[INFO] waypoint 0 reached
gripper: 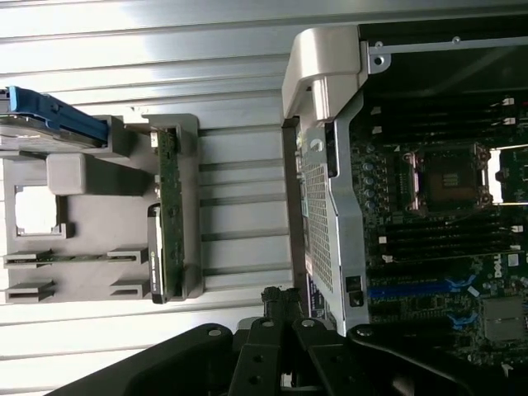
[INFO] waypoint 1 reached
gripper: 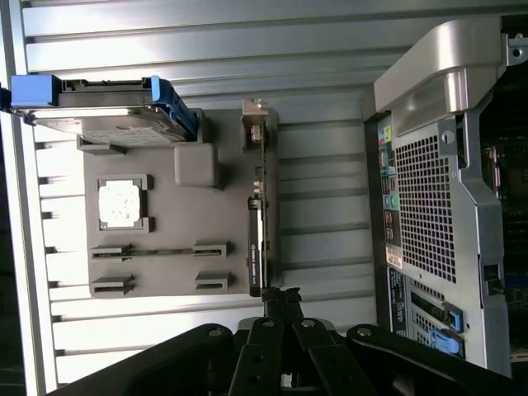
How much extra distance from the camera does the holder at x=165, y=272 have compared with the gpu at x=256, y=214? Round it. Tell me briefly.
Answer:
Something like 8 cm.
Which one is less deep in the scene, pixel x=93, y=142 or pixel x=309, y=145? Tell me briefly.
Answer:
Going with pixel x=93, y=142.
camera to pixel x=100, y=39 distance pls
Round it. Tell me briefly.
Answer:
Somewhere near 37 cm.
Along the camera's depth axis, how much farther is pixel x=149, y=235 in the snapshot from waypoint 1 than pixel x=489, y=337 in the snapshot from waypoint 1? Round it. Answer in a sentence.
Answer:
Depth difference is 16 cm.
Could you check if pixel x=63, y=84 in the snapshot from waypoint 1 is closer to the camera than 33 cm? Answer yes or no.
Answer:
yes
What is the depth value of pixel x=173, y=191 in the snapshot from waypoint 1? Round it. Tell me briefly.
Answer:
Roughly 37 cm from the viewpoint.
